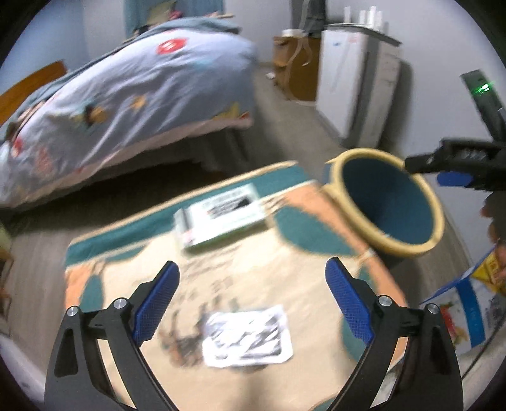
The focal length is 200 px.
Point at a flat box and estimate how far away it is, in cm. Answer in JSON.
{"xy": [221, 217], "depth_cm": 28.0}
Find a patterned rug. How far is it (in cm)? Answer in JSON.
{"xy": [126, 284], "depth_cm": 23.2}
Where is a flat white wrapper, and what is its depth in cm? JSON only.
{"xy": [248, 336], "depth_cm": 18.7}
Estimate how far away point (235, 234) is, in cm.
28.4
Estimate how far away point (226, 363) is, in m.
0.170
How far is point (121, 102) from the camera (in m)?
0.358
